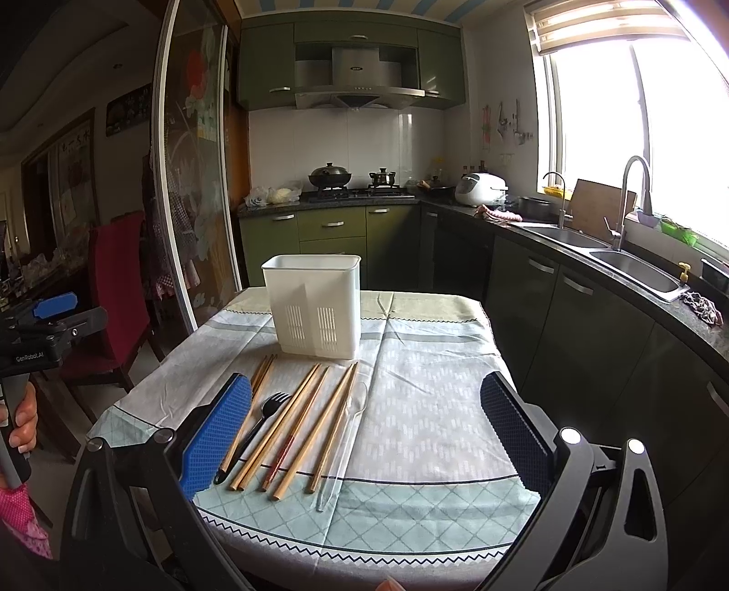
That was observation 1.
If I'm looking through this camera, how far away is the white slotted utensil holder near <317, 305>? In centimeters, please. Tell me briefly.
41.2 cm or so.
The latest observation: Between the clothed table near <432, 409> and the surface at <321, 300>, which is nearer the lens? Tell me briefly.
The clothed table near <432, 409>, I think.
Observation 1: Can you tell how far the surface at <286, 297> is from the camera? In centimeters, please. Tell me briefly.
Roughly 41.5 cm.
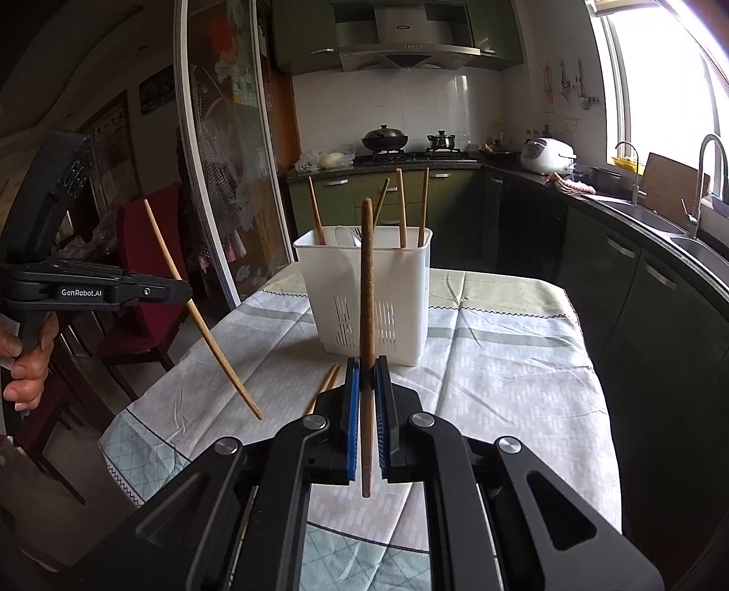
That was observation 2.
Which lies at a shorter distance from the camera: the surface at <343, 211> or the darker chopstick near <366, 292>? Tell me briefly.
It's the darker chopstick near <366, 292>.
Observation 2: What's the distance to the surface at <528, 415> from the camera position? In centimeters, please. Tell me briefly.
It's 24.8 cm away.
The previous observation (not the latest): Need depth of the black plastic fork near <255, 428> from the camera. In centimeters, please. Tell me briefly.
Roughly 31.5 cm.
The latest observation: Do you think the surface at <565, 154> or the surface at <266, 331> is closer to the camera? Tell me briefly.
The closer one is the surface at <266, 331>.
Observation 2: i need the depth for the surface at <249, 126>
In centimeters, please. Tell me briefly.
Estimated at 112.7 cm.
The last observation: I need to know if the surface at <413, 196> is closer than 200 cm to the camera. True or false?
true
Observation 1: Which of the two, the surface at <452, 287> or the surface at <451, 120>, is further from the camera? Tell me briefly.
The surface at <451, 120> is further away.
